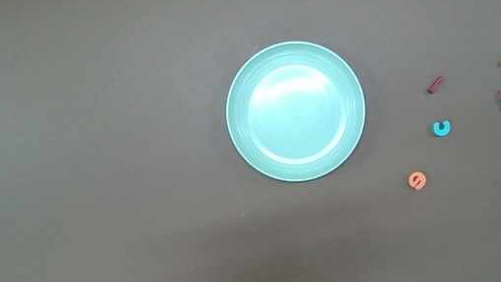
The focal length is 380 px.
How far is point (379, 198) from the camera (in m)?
0.58
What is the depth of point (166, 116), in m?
0.57
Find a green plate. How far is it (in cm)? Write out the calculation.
Pixel: (296, 106)
Opposite edges: (295, 42), (295, 181)
Span in pixels = 181 - 42 = 139 px
True span ~ 19.8 cm
Distance = focal length * true span / span in pixels = 380 * 19.8 / 139 = 54.1 cm
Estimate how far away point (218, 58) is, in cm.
56.2
